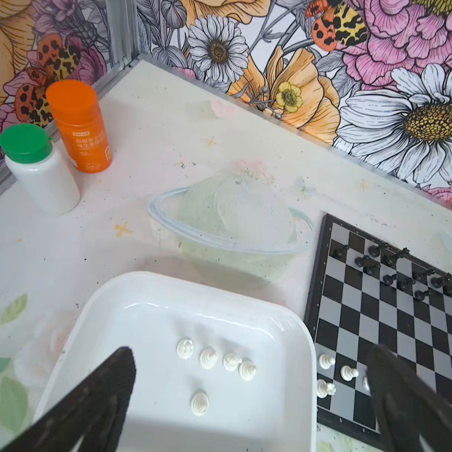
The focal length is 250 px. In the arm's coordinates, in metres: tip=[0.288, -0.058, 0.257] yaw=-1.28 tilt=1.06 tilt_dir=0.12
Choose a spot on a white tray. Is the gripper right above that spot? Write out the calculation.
White tray: at (142, 313)
Where the gripper would land: (188, 383)
Offset right in the image ≈ -0.063 m
Offset up in the image ≈ 0.068 m
Image right, in the arm's axes = (cos(yaw), sin(yaw)) = (cos(-1.28), sin(-1.28)) = (0.287, -0.958)
Image up, in the arm's axes = (-sin(yaw), cos(yaw)) = (0.958, 0.287)
Move = offset right × image right + offset up × image up = -0.063 × (0.287, -0.958) + 0.068 × (0.958, 0.287) = (0.047, 0.080) m
Goal = tip + move = (0.288, -0.058) + (0.047, 0.080) = (0.335, 0.022) m
Length of the move = √(0.047² + 0.080²) = 0.093 m
Lined up (within 0.02 m)? 0.093 ≥ 0.02, so no
